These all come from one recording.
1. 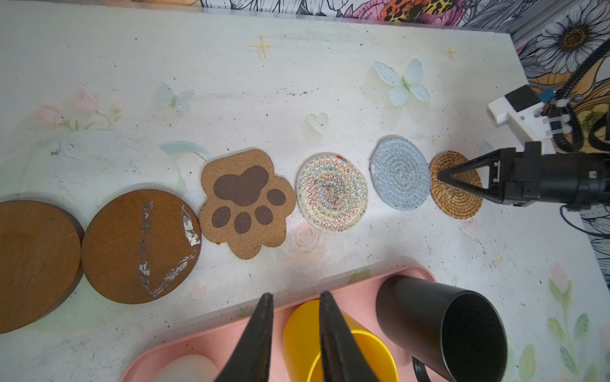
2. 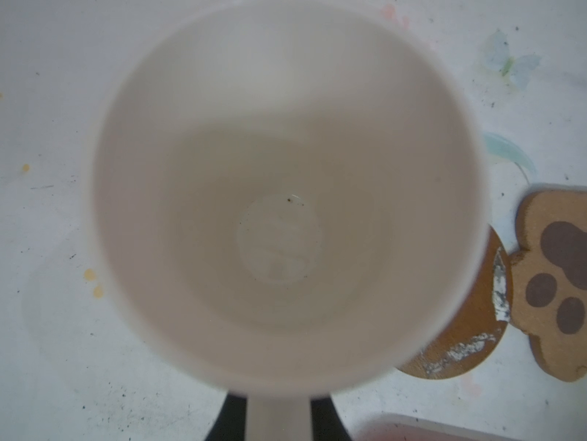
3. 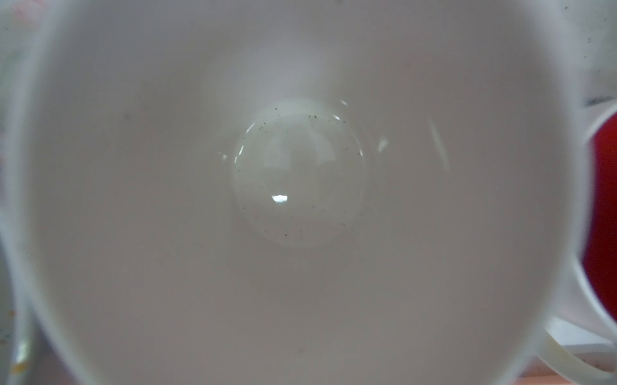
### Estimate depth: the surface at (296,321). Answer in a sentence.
I'd say 7.8 centimetres.

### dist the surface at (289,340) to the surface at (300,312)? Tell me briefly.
1.4 centimetres or so.

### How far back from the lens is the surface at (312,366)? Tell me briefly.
Close to 6.1 centimetres.

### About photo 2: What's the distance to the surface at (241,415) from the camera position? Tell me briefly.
Maybe 6.3 centimetres.

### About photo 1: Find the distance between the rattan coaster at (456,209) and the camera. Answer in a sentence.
It's 34.9 centimetres away.

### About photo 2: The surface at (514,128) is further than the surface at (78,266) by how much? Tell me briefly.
Close to 4.3 centimetres.

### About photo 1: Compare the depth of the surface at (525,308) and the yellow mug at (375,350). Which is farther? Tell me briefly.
Farther: the surface at (525,308)

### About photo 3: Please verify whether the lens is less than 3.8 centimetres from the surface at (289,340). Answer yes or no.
no

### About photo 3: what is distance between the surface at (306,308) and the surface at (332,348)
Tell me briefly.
Approximately 2.3 centimetres.

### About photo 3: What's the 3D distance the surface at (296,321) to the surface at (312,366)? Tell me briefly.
1.8 centimetres

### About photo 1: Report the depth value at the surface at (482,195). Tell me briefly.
Somewhere near 29.9 centimetres.

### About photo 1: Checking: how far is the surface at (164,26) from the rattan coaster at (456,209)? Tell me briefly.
Just about 50.6 centimetres.

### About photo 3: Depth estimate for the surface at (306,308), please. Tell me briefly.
Close to 8.5 centimetres.

